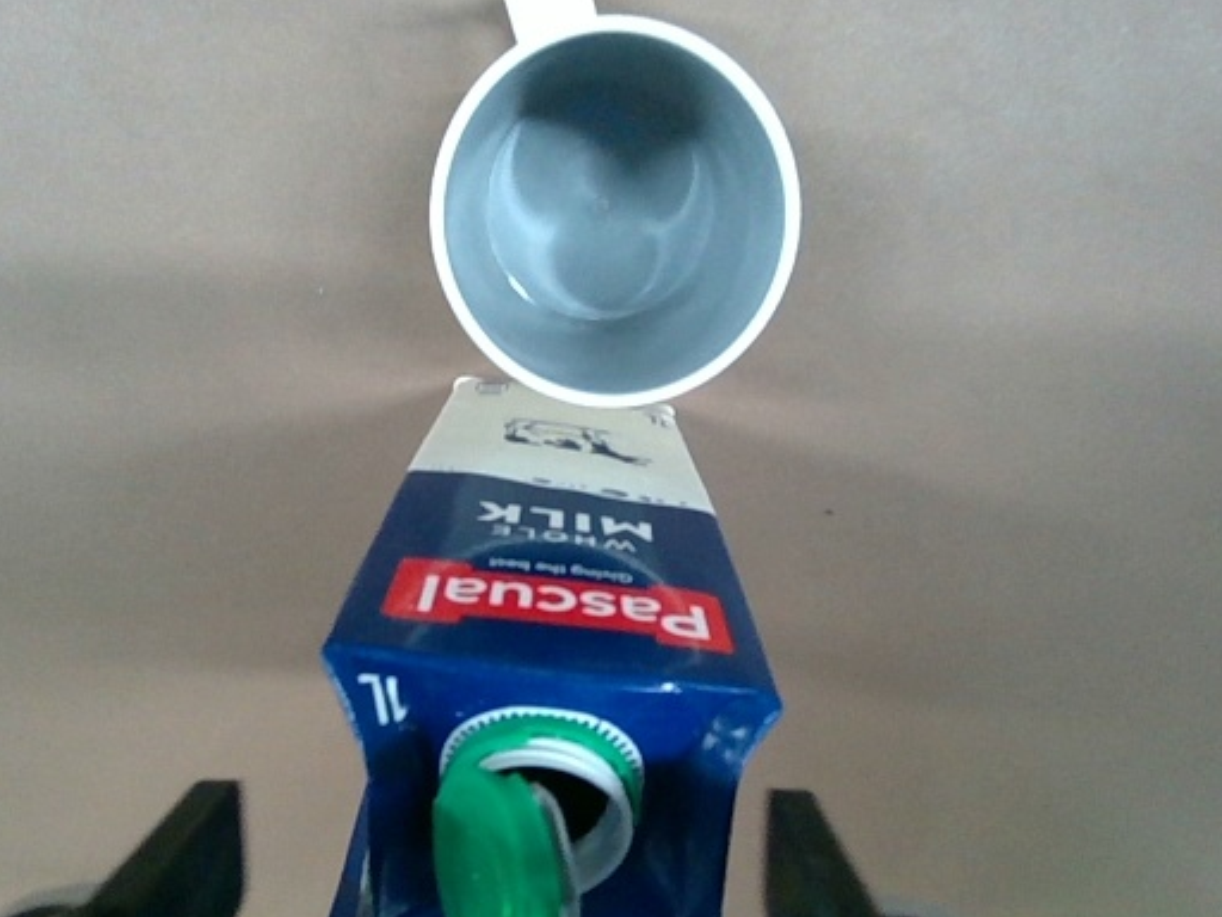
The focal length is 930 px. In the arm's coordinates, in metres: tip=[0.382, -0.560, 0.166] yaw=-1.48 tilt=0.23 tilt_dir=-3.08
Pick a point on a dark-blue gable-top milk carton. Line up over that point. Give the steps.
Dark-blue gable-top milk carton: at (547, 667)
Where the gripper would land: (505, 842)
Gap right in the picture ≈ 0.009 m
Gap up in the picture ≈ 0.044 m
Picture right, in the arm's axes = (cos(yaw), sin(yaw)) = (cos(-1.48), sin(-1.48)) = (0.091, -0.996)
Picture up, in the arm's axes = (-sin(yaw), cos(yaw)) = (0.996, 0.091)
Move = gap right · picture right + gap up · picture up = 0.009 · (0.091, -0.996) + 0.044 · (0.996, 0.091) = (0.045, -0.005) m
Goal = tip + move = (0.382, -0.560) + (0.045, -0.005) = (0.427, -0.565) m
Distance to move = √(0.045² + (-0.005)²) = 0.045 m
Already lined up (within 0.02 m)? 0.045 ≥ 0.02, so no
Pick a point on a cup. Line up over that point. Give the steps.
Cup: at (616, 185)
Where the gripper would land: (505, 842)
Gap right in the picture ≈ 0.028 m
Gap up in the picture ≈ 0.111 m
Picture right, in the arm's axes = (cos(yaw), sin(yaw)) = (cos(-1.48), sin(-1.48)) = (0.091, -0.996)
Picture up, in the arm's axes = (-sin(yaw), cos(yaw)) = (0.996, 0.091)
Move = gap right · picture right + gap up · picture up = 0.028 · (0.091, -0.996) + 0.111 · (0.996, 0.091) = (0.113, -0.018) m
Goal = tip + move = (0.382, -0.560) + (0.113, -0.018) = (0.495, -0.578) m
Distance to move = √(0.113² + (-0.018)²) = 0.114 m
Already lined up (within 0.02 m)? 0.114 ≥ 0.02, so no
